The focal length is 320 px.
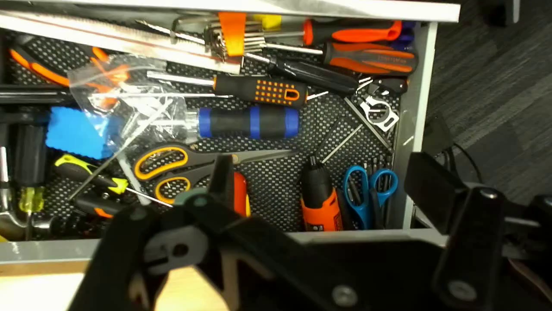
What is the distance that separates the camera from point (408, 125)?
46.4 cm

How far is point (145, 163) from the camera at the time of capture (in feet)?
1.455

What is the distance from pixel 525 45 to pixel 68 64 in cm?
161.6

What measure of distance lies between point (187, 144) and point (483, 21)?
4.497 feet

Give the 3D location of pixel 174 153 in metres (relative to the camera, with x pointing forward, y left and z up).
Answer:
(0.449, 0.146, 0.005)

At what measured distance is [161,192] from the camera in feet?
1.493

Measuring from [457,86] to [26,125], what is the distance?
4.760ft

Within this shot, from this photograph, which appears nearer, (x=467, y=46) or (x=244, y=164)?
(x=244, y=164)

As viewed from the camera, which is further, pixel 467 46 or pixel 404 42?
pixel 467 46

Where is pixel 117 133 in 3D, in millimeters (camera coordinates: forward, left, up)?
(414, 209, 30)

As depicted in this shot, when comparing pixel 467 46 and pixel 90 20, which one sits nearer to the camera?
pixel 90 20

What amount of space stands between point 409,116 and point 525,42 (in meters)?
1.259

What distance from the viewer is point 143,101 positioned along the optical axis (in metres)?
0.415

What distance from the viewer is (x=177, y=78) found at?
42.0 centimetres

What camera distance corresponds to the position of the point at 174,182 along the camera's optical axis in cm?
45.7

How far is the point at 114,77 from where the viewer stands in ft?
1.318

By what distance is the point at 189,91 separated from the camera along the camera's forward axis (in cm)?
43.5
